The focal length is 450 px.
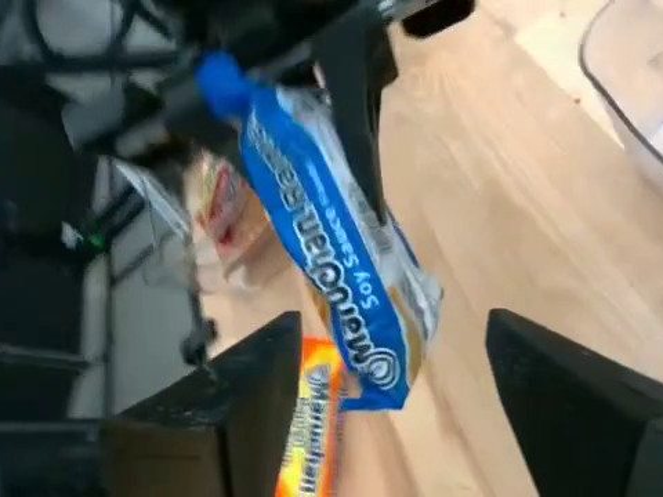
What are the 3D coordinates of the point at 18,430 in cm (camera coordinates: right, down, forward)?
(-2.5, 1.4, 3.6)

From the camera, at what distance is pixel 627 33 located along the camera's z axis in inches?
12.01

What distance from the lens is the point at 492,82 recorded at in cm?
36.6

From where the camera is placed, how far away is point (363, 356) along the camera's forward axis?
15.5 cm

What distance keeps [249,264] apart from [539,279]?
0.292m

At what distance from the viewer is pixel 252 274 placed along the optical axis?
0.482 m

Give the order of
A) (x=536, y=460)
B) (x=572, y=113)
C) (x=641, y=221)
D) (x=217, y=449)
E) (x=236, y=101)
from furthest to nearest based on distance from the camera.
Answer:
(x=572, y=113) > (x=641, y=221) > (x=236, y=101) > (x=536, y=460) > (x=217, y=449)

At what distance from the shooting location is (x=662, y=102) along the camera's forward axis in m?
0.276

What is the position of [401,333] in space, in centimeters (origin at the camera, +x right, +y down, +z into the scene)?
(2.4, 2.9, 15.4)

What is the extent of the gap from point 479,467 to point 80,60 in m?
0.545

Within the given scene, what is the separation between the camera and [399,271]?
0.550 feet

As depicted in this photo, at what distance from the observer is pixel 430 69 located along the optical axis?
16.33 inches

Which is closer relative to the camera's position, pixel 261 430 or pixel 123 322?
pixel 261 430

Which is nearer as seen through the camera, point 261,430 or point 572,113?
point 261,430

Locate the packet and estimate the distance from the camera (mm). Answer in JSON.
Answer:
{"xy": [336, 278], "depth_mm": 154}

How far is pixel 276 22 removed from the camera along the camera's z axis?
0.584 ft

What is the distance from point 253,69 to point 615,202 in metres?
0.236

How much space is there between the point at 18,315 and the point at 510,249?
2.610 meters
